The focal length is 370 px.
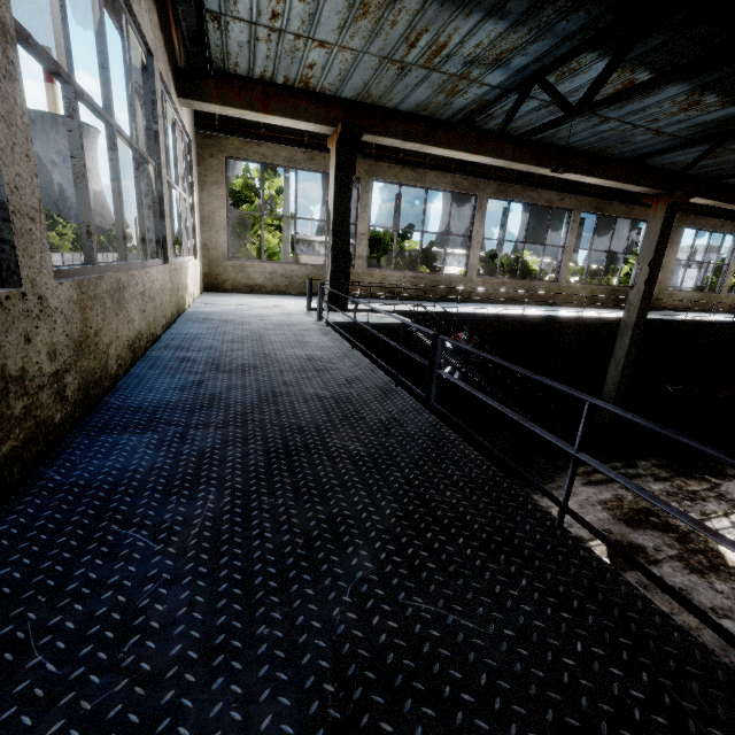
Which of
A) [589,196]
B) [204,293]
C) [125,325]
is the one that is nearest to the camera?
[125,325]

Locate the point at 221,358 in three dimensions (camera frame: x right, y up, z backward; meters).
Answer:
(-1.65, 0.10, -4.14)

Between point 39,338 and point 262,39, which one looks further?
point 262,39

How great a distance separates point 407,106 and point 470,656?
12.4 metres

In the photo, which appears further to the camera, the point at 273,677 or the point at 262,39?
the point at 262,39

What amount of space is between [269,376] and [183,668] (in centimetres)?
277

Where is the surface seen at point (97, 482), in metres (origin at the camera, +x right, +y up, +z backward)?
(-1.37, -0.58, -1.86)

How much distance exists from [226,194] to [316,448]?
9855 millimetres

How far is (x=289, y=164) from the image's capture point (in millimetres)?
10164

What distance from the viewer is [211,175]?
9664 mm

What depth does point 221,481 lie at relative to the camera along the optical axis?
1.94 m

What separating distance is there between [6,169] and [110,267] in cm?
167

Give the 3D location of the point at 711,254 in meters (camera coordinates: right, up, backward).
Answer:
(54.75, 18.01, -58.50)

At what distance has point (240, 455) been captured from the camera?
2.21m

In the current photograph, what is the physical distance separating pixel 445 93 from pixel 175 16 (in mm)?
6237

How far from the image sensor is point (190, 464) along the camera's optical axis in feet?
6.80

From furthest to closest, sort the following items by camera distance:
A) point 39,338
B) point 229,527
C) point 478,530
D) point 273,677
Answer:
point 39,338 > point 478,530 > point 229,527 > point 273,677

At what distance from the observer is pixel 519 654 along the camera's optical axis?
1.18m

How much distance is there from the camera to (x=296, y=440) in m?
2.44

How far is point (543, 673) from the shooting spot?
113 cm

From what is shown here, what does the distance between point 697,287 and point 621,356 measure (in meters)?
45.3

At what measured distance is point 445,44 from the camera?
748cm

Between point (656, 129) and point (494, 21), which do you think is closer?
point (494, 21)
